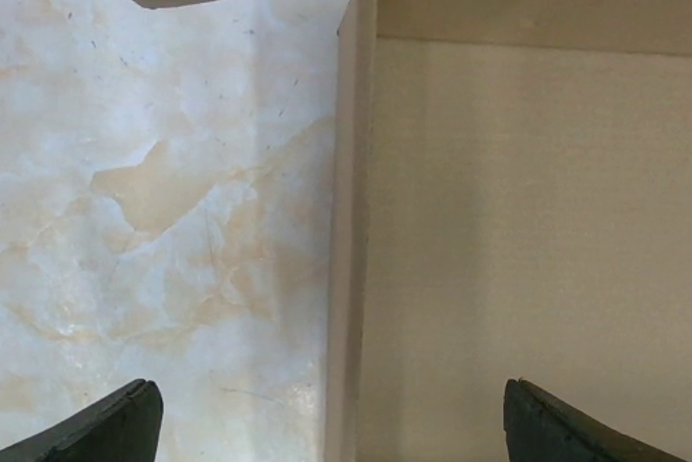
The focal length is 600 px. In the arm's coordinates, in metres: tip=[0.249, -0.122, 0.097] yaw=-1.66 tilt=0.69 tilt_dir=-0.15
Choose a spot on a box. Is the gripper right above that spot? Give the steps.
Box: pixel (620, 214)
Going straight down, the gripper lands at: (319, 329)
Offset right in the picture ≈ 0.115 m
Offset up in the picture ≈ 0.044 m
Picture right, in the arm's axes = (cos(yaw), sin(yaw)) = (cos(-1.66), sin(-1.66)) = (-0.089, -0.996)
Picture up, in the arm's axes = (-sin(yaw), cos(yaw)) = (0.996, -0.089)
Move = offset right · picture right + offset up · picture up = 0.115 · (-0.089, -0.996) + 0.044 · (0.996, -0.089) = (0.034, -0.118) m
Goal = tip + move = (0.249, -0.122) + (0.034, -0.118) = (0.283, -0.240) m
Length of the move = √(0.034² + (-0.118)²) = 0.123 m
Lined up (within 0.02 m)? 0.123 ≥ 0.02, so no
